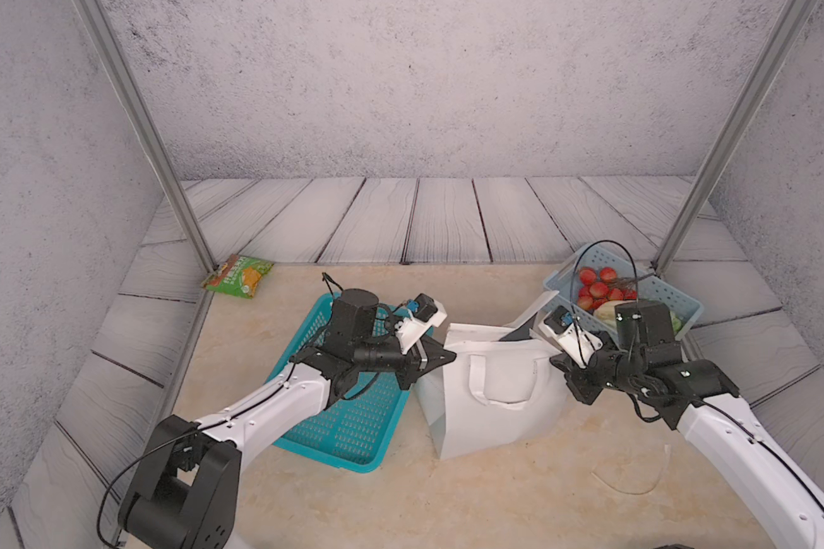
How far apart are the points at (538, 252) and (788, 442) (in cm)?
64.8
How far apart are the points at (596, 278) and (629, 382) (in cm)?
55.8
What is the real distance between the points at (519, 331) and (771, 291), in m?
0.527
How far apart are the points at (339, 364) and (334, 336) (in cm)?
4.6
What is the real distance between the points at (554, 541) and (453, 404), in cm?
29.0
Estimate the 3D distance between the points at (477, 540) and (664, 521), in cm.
33.0
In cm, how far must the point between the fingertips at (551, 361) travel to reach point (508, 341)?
8.5
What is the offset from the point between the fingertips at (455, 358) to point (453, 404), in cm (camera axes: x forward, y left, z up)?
2.4, 0.2, -8.2
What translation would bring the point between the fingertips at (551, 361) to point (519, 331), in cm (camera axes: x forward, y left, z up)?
-3.3, 6.1, 5.2
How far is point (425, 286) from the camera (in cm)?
119.8
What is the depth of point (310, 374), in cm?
62.0
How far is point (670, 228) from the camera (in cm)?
118.3
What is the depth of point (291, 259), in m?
1.273
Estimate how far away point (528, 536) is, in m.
0.819
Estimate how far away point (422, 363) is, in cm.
71.5
